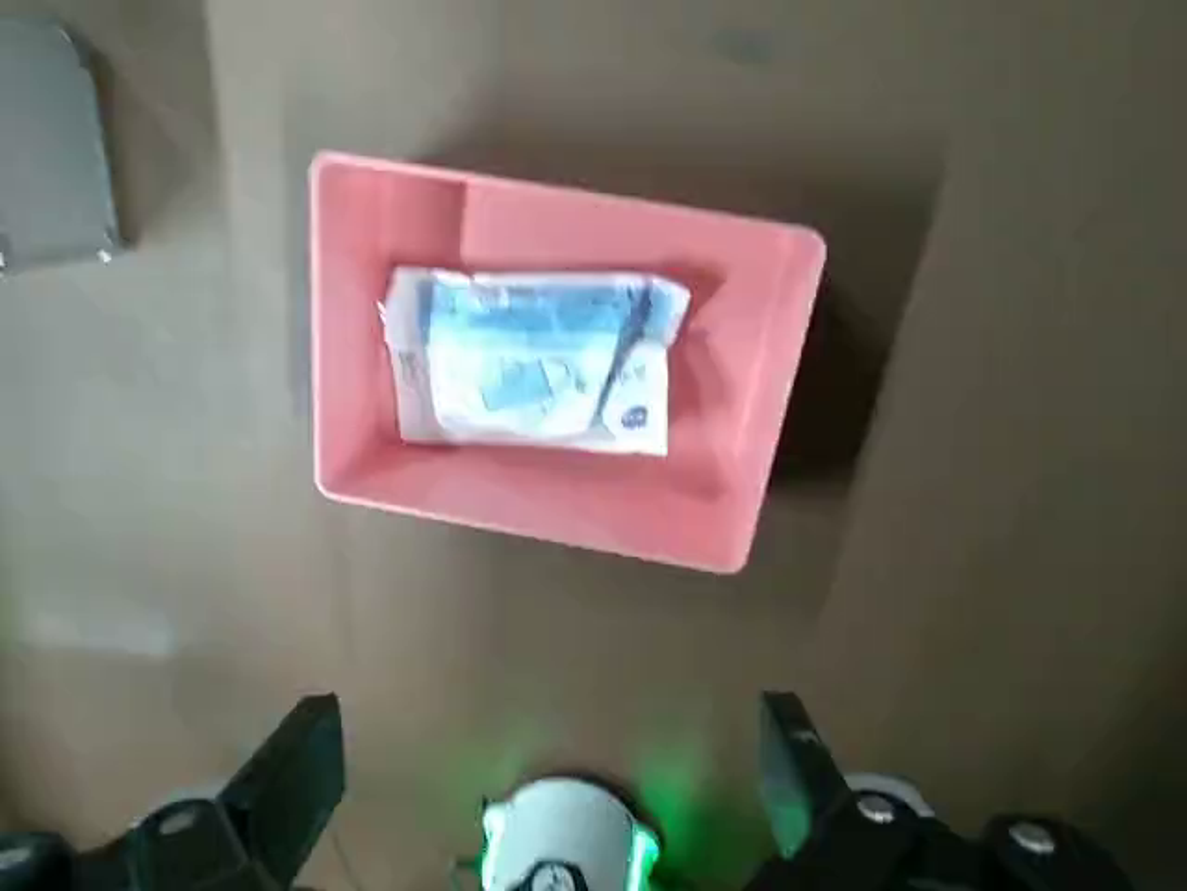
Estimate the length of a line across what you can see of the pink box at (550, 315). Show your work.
Actual size ≈ 25.6 cm
Opposite edges: (514, 534), (571, 190)
Apparent size = √((571 − 514)² + (534 − 190)²) = 349 px
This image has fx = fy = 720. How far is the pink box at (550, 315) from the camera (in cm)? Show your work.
Distance = focal length × actual size / apparent size = 720 × 25.6 / 349 = 52.8 cm
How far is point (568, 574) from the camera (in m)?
0.655
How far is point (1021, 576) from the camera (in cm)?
59.7
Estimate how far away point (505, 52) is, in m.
0.499
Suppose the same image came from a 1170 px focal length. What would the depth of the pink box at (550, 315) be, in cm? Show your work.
Distance = focal length × actual size / apparent size = 1170 × 25.6 / 349 = 85.8 cm
